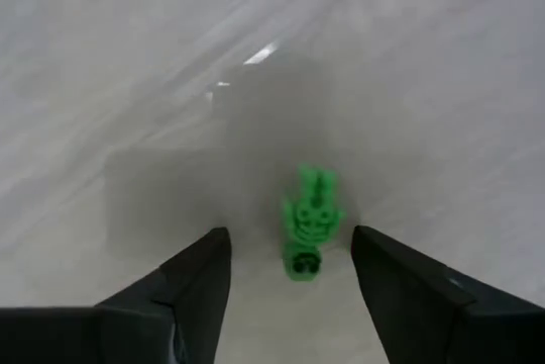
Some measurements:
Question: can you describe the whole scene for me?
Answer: a small green plastic-looking piece sits on a pale, slightly shiny surface. two black gripper fingers come in from the bottom corners, one on either side of it. the picture is a bit blurry, with soft shadows and a few bright glints on the surface.

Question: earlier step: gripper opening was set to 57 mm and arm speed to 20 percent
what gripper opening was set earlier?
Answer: the gripper opening was set to 57 mm.

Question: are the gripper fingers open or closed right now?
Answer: open

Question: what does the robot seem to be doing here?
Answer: lining up to grasp a small object

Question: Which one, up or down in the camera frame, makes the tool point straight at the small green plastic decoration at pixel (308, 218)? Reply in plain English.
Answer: Up, in its own frame.

